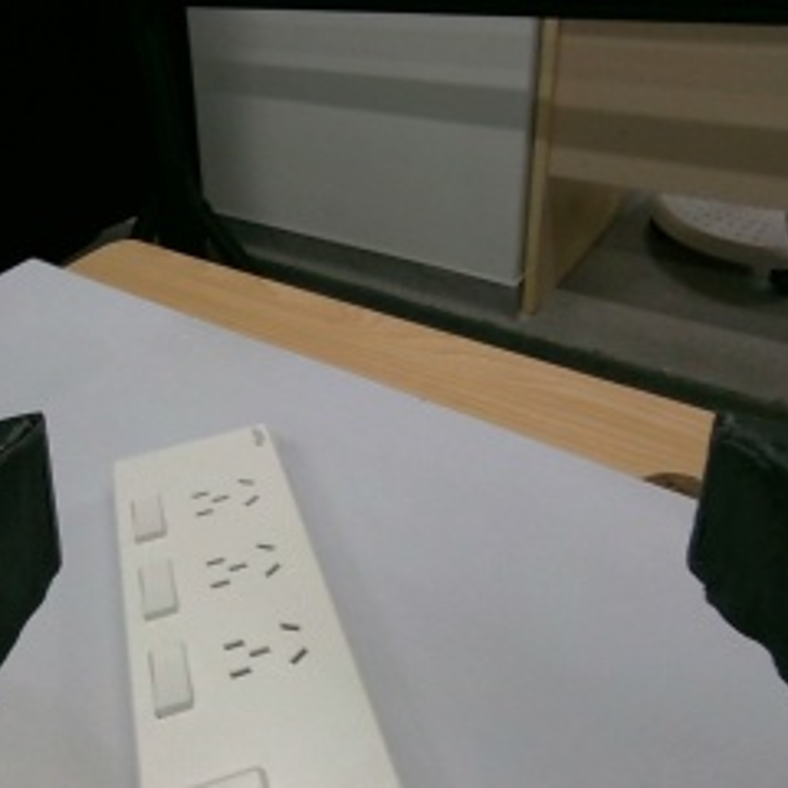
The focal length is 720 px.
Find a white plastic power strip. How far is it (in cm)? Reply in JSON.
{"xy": [251, 700], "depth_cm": 26.2}
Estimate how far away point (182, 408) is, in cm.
44.7
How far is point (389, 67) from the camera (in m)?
1.466
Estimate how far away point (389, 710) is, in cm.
27.9
